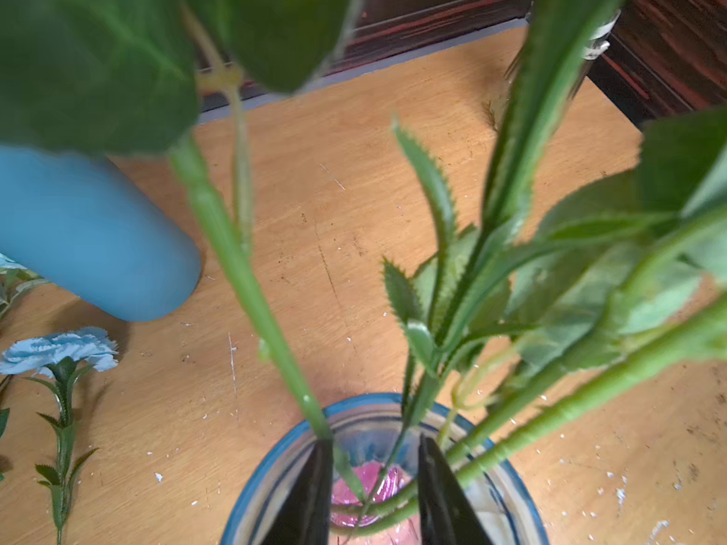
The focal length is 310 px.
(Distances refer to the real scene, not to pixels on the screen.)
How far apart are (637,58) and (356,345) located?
601 millimetres

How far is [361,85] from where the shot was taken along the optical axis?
46.0 cm

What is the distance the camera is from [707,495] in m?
0.302

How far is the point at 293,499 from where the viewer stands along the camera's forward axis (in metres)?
0.069

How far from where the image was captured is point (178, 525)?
0.855ft

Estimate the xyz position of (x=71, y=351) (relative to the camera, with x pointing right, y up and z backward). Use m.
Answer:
(-0.240, -0.061, -0.262)

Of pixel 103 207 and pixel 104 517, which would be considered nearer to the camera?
pixel 103 207

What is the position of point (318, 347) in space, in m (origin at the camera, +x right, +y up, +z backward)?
(-0.045, -0.072, -0.321)

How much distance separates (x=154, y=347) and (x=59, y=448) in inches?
3.65

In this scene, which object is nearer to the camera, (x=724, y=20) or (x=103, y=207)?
(x=103, y=207)

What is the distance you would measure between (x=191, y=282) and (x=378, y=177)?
0.243 meters

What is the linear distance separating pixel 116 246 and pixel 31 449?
0.637 feet

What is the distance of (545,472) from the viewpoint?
0.977 ft

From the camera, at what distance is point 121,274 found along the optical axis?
24.8 cm

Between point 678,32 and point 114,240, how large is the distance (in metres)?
0.715

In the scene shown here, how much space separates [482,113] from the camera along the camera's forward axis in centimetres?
46.0

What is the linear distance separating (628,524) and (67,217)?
0.506 meters

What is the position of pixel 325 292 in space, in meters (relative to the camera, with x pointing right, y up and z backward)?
(-0.041, -0.021, -0.343)

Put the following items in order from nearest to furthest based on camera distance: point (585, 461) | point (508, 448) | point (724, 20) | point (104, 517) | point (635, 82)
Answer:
point (508, 448) < point (104, 517) < point (585, 461) < point (724, 20) < point (635, 82)

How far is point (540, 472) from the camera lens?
0.297m

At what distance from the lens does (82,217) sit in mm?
203

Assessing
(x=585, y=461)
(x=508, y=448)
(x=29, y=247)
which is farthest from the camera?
(x=585, y=461)

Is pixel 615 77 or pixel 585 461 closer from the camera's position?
pixel 585 461
